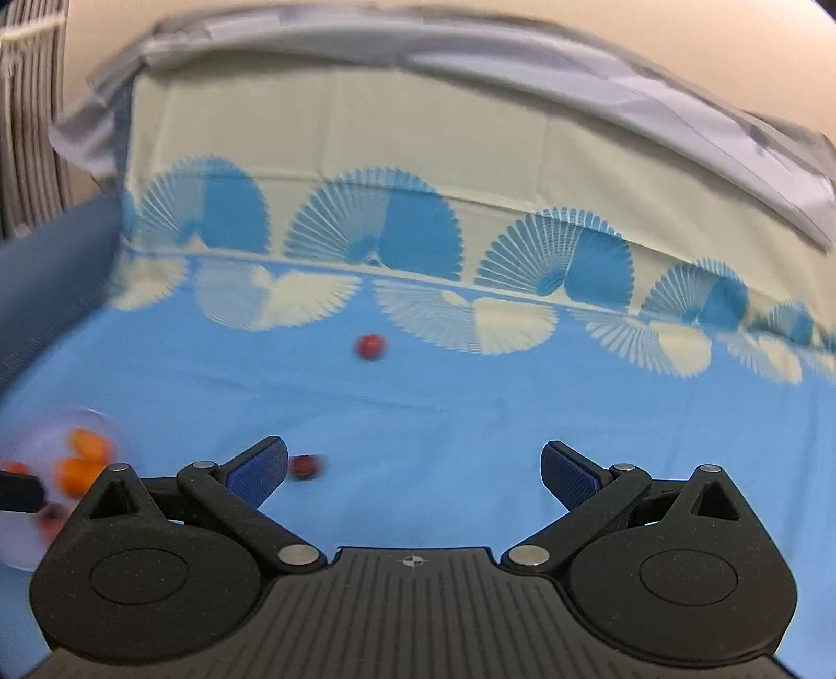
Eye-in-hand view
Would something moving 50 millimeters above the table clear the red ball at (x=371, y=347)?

Yes

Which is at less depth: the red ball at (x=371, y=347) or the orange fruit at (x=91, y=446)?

orange fruit

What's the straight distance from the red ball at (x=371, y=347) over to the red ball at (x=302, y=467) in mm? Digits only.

177

